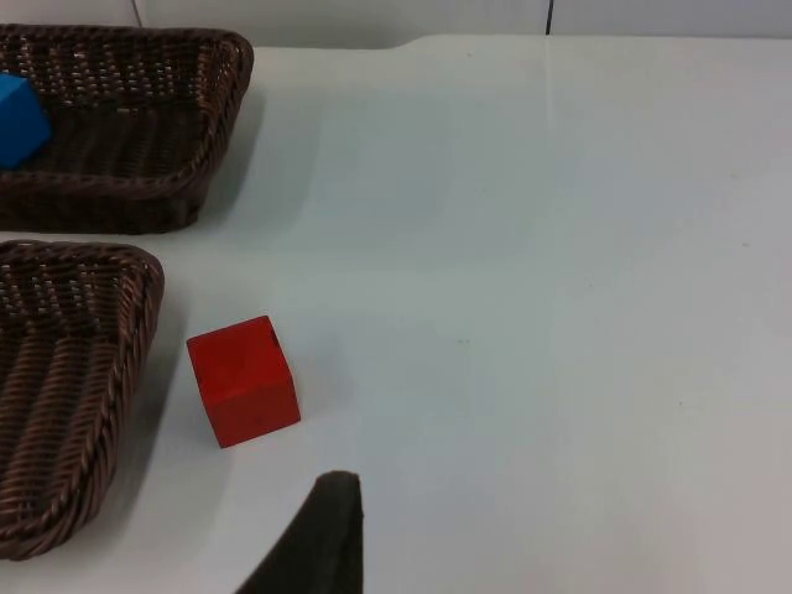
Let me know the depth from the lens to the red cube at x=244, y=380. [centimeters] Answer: 41.0 cm
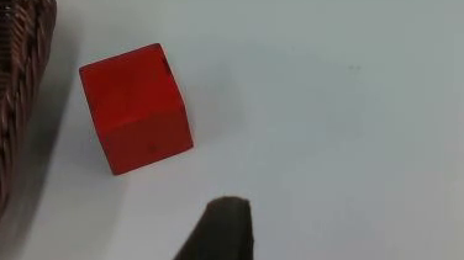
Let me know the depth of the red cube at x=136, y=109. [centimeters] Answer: 41.1 cm
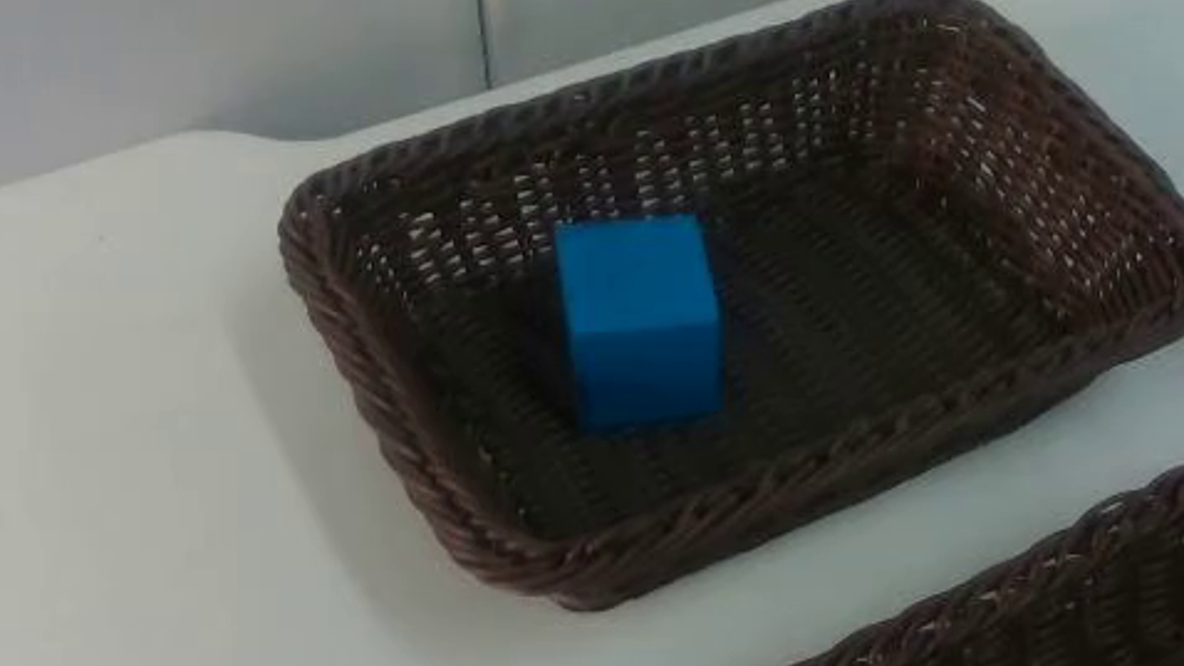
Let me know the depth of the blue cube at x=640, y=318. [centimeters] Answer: 49.5 cm
